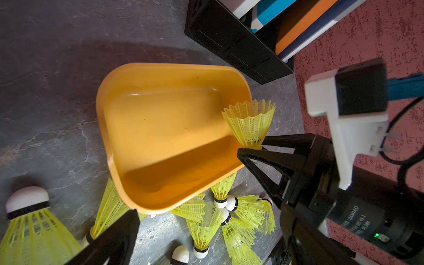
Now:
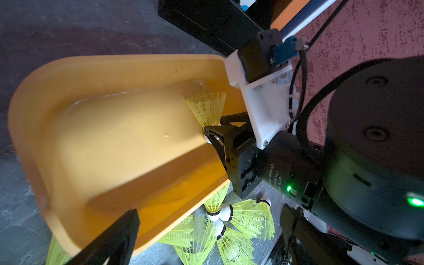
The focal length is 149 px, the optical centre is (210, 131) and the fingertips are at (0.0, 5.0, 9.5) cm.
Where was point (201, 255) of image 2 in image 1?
[210, 230]
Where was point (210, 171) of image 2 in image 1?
[219, 163]
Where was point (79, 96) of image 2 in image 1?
[128, 91]
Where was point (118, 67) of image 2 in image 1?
[160, 71]
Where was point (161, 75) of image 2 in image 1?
[186, 80]
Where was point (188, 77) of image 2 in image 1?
[205, 83]
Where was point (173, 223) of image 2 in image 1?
[189, 196]
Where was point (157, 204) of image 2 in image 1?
[176, 183]
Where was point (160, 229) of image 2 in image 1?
[178, 199]
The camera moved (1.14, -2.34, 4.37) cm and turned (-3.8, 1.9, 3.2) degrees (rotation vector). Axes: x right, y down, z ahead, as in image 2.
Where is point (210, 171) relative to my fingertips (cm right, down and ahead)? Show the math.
Same point in image 1: (219, 163)
Lens distortion: small
Corrected for the turn = (219, 163) rotated by (3.8, -1.9, -3.2) degrees = (215, 152)
Parallax in y = 152 − 171 = -19 px
Pixels from centre = 152 − 131 = 21 px
Depth = (focal length × move down − pixels from centre × move ahead) ÷ parallax = (149 × (-2.34) − 21 × 4.37) ÷ (-19) = (-348.66 − 91.77) ÷ (-19) = -440.43 ÷ (-19) = 23.2 cm
Right of the camera ≈ 0.0 cm
Down from the camera ≈ 5.8 cm
From the fingertips = (right, down, depth) − fingertips = (0.0, 5.8, 23.2) − (0.0, 5.0, 9.5) = (0.0, 0.8, 13.7) cm
Between the fingers? no
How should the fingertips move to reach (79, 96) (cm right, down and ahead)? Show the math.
Same point in image 1: (128, 91)
Lens distortion: small
Corrected for the turn = (128, 91) rotated by (3.8, -1.9, -3.2) degrees = (117, 84)
Parallax in x = 117 − 79 = 38 px
Pixels from centre = 117 − 210 = -93 px
Depth = (focal length × move right − pixels from centre × move ahead) ÷ parallax = (149 × 1.14 − (-93) × 4.37) ÷ 38 = (169.86 − (-406.41)) ÷ 38 = 576.27 ÷ 38 = 15.2 cm
Right of the camera ≈ -13.3 cm
Down from the camera ≈ -3.4 cm
From the fingertips = (right, down, depth) − fingertips = (-13.3, -3.4, 15.2) − (0.0, 5.0, 9.5) = (-13.3, -8.4, 5.7) cm
Between the fingers? no
